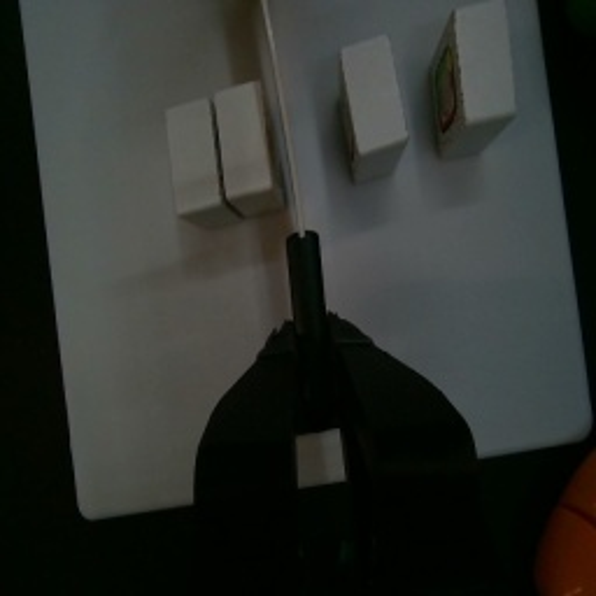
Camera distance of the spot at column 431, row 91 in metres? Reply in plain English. About 0.191 m from the camera.
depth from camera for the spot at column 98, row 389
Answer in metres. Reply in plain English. I'd estimate 0.207 m.
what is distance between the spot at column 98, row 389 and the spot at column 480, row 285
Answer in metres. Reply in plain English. It's about 0.214 m.
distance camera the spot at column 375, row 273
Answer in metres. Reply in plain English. Close to 0.194 m.
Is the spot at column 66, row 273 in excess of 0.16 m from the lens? Yes
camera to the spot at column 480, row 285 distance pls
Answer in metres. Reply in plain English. I'd say 0.188 m.
